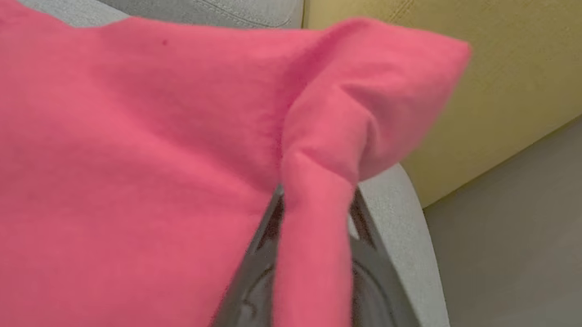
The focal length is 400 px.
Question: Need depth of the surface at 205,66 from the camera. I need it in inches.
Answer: 4.4in

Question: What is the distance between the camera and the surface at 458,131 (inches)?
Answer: 19.0in

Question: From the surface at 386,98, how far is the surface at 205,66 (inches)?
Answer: 2.0in

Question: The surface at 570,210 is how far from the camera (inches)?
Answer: 18.9in

